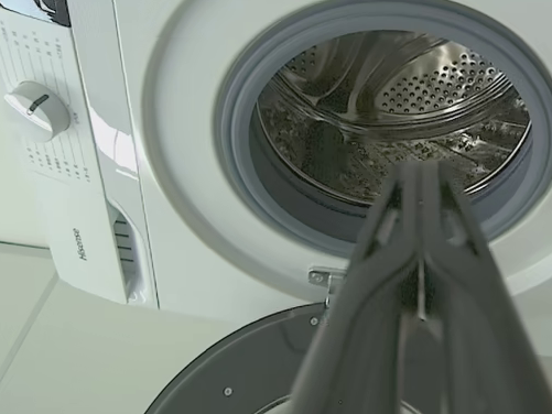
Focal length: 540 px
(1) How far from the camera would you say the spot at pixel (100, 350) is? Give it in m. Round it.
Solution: ~1.31 m
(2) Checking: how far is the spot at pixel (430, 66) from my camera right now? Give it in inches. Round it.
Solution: ~33 in
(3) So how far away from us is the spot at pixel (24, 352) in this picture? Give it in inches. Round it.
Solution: ~52 in
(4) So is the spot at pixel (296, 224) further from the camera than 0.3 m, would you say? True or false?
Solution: true
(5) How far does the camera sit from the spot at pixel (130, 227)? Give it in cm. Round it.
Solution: ~66 cm
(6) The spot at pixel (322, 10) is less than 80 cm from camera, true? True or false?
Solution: true
